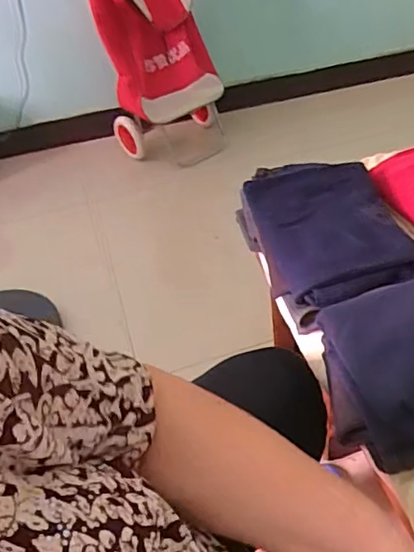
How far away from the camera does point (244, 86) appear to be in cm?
225.3

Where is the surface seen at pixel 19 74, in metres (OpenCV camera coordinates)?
(-0.614, -0.672, 1.969)

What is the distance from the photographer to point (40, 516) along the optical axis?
267 millimetres

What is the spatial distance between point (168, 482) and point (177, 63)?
67.35 inches

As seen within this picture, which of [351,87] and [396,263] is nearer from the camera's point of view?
[396,263]

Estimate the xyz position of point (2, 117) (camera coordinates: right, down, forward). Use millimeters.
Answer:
(-682, -536, 2003)

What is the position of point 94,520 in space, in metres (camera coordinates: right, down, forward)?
(-0.055, 0.123, 0.285)

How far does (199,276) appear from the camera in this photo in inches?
89.97

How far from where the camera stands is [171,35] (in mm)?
1783

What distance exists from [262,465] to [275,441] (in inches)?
0.88

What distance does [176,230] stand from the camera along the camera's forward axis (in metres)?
2.20

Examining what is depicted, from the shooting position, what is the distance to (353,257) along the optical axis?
756 mm

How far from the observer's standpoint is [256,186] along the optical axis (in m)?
0.85

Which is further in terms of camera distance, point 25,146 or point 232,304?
point 232,304

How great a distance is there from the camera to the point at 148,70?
1848 mm

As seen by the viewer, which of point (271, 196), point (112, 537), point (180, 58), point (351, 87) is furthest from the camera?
point (351, 87)

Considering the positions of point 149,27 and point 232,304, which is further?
point 232,304

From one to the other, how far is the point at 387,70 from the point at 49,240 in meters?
1.54

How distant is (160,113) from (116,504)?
1.64 meters

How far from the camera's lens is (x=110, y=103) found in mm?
2202

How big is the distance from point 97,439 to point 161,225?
188.0 cm

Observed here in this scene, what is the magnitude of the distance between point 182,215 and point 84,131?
455mm

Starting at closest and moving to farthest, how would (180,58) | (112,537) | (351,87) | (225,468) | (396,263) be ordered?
(112,537) < (225,468) < (396,263) < (180,58) < (351,87)
